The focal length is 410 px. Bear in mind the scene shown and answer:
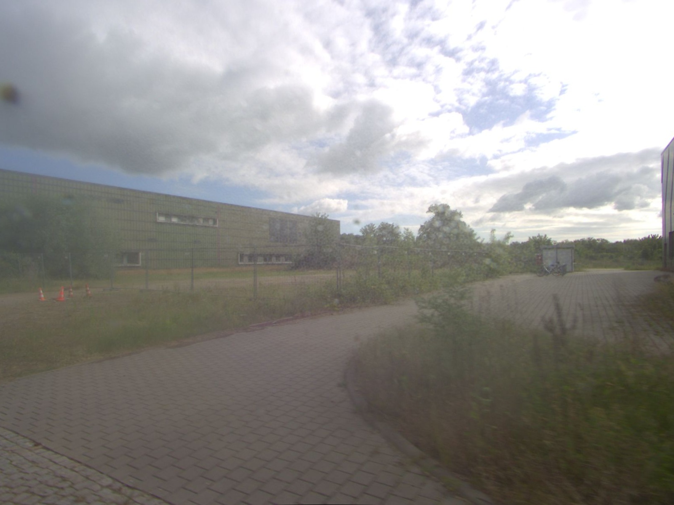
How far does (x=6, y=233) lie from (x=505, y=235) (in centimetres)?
3672

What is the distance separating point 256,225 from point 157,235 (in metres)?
19.8

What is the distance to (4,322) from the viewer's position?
10368 millimetres

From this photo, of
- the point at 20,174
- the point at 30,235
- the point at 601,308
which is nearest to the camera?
the point at 601,308

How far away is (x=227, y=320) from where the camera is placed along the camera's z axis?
9.18 metres

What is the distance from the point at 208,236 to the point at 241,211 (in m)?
8.16

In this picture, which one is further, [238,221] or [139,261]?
[238,221]

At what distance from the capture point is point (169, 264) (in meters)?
55.4

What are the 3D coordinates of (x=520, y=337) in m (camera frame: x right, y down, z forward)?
(2.39, 1.07, 5.45)

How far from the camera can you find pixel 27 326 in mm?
9693

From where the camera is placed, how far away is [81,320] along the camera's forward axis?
1001cm

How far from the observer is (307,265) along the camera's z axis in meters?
59.6

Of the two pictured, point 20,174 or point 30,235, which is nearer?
point 30,235

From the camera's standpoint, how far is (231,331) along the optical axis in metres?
8.61

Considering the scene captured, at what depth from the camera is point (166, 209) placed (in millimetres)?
55254

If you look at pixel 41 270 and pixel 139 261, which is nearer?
pixel 41 270

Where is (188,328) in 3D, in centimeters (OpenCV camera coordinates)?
(-299, 148, 819)

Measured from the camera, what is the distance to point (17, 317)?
1123cm

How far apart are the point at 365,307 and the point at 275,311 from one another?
317 cm

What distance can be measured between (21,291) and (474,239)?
71.4 metres

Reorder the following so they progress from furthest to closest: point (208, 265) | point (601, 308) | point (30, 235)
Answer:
point (208, 265) > point (30, 235) > point (601, 308)

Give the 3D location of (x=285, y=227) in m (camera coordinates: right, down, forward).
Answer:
(-9.81, -4.57, 77.94)

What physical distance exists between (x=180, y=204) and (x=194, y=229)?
4.08 meters
